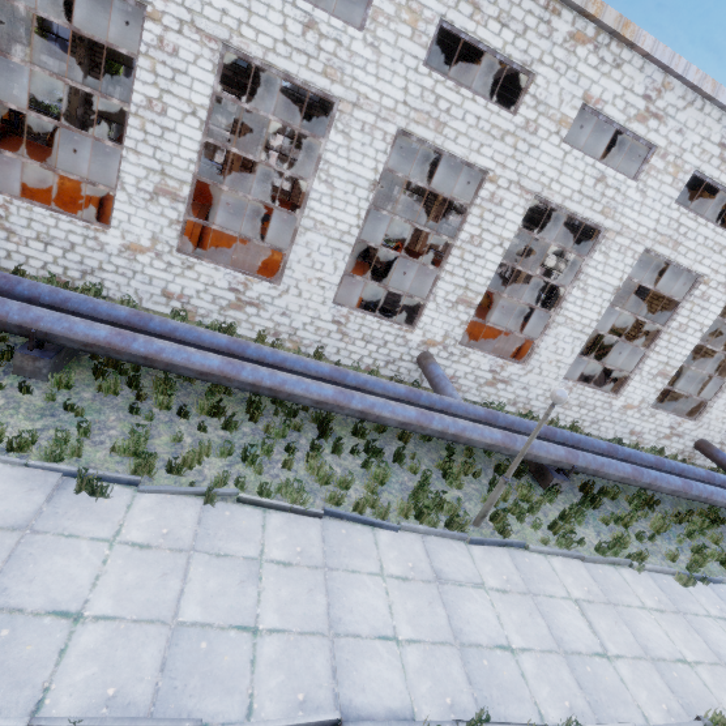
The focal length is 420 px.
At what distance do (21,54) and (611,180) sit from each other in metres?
49.4

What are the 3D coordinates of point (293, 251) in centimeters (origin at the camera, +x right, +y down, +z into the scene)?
(-197, -317, 1175)

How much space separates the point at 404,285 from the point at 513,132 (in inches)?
635

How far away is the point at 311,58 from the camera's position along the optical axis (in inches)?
383

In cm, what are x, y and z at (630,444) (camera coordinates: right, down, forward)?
(1056, 320, 1645)

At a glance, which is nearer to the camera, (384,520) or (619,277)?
(384,520)

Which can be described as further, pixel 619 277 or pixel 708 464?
pixel 708 464

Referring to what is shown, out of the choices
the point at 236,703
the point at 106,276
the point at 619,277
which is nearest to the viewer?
the point at 236,703

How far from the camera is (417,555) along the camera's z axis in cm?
758

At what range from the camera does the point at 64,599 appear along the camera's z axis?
16.3 ft

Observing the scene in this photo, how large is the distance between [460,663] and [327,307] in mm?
9223

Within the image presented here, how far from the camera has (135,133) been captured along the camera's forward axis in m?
9.93

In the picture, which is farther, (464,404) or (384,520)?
(464,404)

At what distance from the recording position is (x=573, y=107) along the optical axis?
11.1 m

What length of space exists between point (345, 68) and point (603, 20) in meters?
6.54

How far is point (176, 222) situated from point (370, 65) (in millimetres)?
6283

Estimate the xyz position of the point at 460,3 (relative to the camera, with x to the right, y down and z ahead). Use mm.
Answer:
(2327, -8598, 9638)

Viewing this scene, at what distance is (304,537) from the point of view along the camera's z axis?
7002 mm

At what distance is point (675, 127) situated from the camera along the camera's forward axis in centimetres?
1169

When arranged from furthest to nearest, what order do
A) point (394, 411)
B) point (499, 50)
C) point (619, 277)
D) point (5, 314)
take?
point (619, 277), point (499, 50), point (394, 411), point (5, 314)

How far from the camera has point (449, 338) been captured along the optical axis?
13.8 metres

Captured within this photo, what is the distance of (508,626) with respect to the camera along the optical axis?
22.9 ft

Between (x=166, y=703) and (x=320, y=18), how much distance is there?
41.2 feet
